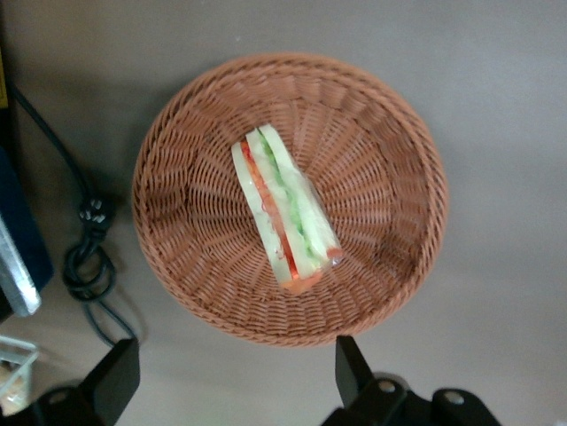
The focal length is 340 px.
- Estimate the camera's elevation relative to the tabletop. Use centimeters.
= 35.0
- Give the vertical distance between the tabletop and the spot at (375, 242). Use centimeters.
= 1.6
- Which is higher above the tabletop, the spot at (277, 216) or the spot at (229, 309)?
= spot at (277, 216)
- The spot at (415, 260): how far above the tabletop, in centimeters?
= 5.2
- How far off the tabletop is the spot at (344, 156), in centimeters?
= 1.7
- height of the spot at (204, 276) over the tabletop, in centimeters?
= 2.7
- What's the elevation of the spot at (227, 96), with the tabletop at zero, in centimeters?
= 3.5
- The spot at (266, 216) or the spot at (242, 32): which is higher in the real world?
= spot at (266, 216)
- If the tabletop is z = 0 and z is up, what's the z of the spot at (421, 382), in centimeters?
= 0.0
